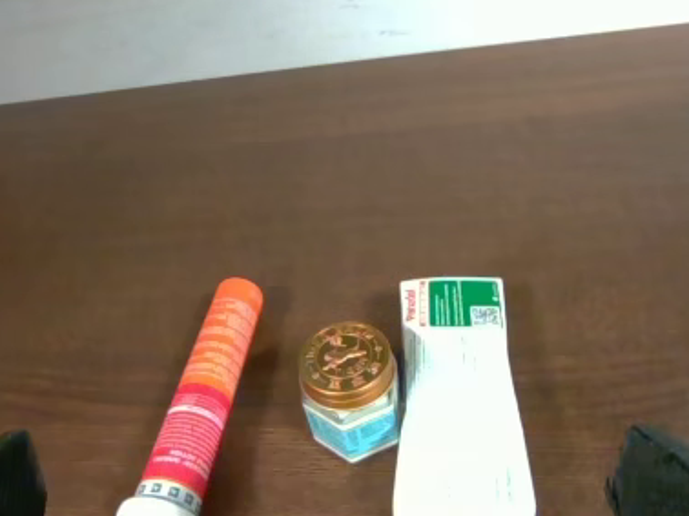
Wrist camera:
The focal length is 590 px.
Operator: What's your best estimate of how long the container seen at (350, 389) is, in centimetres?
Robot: Probably 6.1 centimetres.
